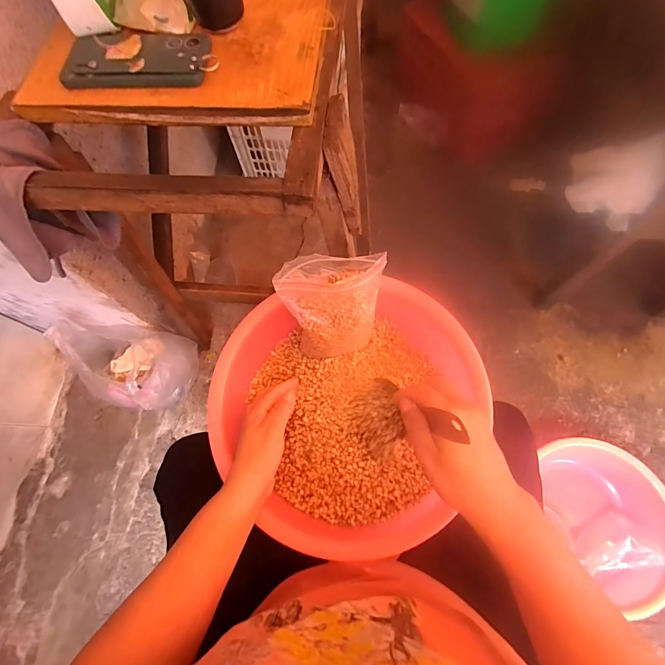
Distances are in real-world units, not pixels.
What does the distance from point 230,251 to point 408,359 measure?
0.782 metres

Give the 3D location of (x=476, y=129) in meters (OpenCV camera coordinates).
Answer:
(0.482, -0.680, 1.191)

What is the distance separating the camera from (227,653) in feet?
0.776

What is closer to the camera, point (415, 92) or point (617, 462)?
point (617, 462)

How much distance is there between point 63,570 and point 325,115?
3.540ft

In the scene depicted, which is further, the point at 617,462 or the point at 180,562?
the point at 617,462

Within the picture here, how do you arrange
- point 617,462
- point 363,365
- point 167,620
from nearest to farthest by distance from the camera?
1. point 167,620
2. point 363,365
3. point 617,462

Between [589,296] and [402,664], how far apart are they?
41.10 inches

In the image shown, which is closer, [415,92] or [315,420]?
[315,420]

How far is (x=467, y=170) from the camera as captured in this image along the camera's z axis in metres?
1.171

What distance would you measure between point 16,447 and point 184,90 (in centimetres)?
98.3

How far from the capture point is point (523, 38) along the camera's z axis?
41.81 inches

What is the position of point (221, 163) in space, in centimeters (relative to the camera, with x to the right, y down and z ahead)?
(-38.0, -58.2, 122.3)

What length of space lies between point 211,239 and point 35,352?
59.6 centimetres

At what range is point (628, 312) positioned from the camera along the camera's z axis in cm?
97.0

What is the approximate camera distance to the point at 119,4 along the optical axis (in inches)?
16.18

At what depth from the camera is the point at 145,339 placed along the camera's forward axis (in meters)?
0.850

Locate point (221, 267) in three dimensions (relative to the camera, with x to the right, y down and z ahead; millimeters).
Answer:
(-334, -197, 1074)

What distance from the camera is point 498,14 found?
3.507 feet

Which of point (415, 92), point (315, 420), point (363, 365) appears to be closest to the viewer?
point (315, 420)

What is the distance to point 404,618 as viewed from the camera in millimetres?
277

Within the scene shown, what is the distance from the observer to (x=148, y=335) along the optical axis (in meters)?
0.855

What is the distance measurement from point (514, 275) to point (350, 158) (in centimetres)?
73.5
